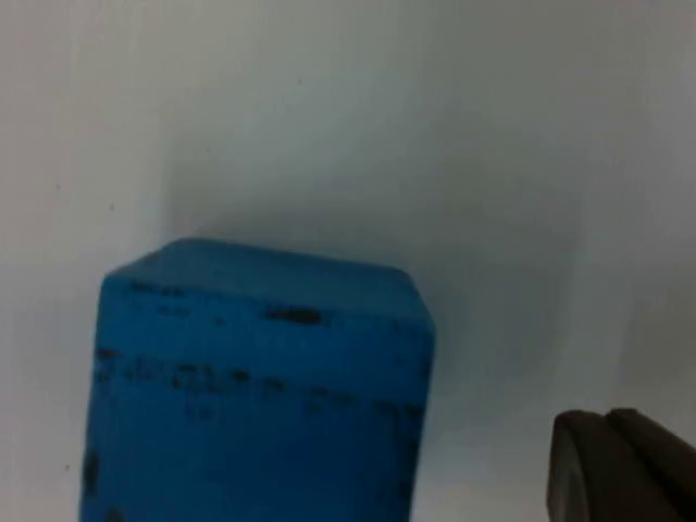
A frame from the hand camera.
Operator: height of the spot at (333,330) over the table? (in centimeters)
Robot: 5.0 cm
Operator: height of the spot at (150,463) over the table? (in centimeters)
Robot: 5.1 cm
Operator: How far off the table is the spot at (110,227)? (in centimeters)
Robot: 0.0 cm
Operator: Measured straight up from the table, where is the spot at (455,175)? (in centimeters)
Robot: 0.0 cm
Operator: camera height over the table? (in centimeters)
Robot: 14.9 cm
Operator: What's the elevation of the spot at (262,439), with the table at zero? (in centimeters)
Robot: 5.1 cm
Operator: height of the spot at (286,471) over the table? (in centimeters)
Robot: 5.1 cm
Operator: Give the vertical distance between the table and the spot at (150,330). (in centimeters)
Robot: 5.1 cm
